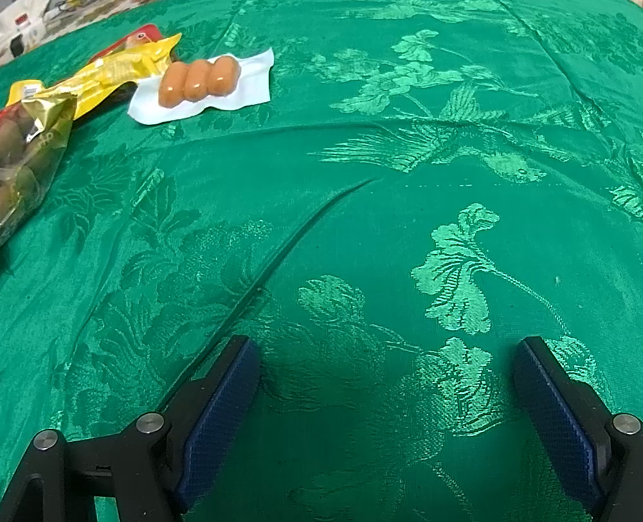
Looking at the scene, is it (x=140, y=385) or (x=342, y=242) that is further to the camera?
(x=342, y=242)

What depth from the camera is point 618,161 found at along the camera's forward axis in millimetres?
150

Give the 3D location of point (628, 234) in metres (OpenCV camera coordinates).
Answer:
(0.124, -0.009, 0.127)

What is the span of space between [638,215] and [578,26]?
0.780 ft

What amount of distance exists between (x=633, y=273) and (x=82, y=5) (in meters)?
1.41

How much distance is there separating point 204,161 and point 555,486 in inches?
7.66

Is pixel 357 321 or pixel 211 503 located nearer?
pixel 211 503

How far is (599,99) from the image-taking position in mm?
182

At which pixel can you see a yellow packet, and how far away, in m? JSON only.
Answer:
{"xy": [121, 69], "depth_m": 0.233}

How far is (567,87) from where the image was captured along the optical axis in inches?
7.54

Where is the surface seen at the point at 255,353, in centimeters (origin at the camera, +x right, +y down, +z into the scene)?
(-2.0, 2.8, 11.7)

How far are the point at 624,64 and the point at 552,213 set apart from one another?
197mm

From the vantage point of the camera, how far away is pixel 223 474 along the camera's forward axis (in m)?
0.10

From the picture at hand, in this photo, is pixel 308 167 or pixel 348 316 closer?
pixel 348 316

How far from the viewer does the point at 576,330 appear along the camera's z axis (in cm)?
11.1

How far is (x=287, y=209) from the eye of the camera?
15.9 centimetres

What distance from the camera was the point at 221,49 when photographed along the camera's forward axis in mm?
266

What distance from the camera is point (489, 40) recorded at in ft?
0.77
